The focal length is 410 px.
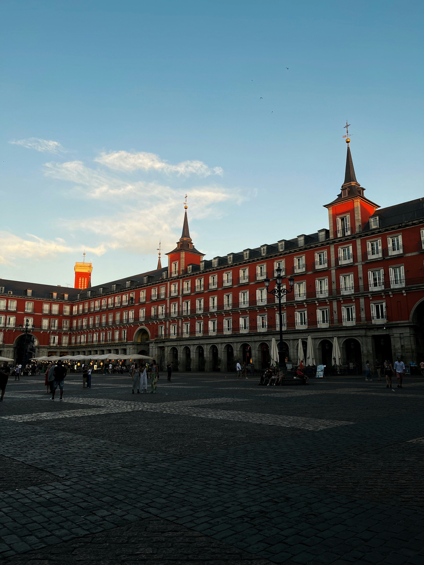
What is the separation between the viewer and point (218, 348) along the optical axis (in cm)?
4875

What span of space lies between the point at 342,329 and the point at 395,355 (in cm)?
525

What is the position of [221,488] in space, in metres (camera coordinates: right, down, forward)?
(0.11, 2.36, 4.69)

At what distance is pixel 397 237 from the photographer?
115ft

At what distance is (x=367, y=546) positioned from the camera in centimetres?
325

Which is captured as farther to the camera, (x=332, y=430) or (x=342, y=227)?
(x=342, y=227)

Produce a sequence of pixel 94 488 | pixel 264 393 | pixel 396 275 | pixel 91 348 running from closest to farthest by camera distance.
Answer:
1. pixel 94 488
2. pixel 264 393
3. pixel 396 275
4. pixel 91 348

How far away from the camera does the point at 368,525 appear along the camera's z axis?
3.63m

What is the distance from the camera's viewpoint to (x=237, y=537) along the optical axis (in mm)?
3414

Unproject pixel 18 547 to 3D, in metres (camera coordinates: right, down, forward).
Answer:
(-1.56, 2.14, 3.30)

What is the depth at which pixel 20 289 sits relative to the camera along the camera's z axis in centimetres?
7544

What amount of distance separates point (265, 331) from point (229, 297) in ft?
24.4

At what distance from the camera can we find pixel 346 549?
3.21m

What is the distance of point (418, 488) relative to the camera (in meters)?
4.62

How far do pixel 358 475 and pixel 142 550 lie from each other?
3.08 metres

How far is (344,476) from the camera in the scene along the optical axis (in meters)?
5.12

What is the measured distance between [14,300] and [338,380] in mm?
62321

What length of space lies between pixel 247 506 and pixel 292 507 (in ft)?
1.48

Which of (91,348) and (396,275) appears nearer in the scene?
(396,275)

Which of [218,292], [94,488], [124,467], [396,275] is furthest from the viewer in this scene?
[218,292]

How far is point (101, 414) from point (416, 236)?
31.1 m

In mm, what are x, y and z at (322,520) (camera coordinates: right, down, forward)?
(1009, 2179, 3754)

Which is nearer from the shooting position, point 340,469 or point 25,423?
point 340,469
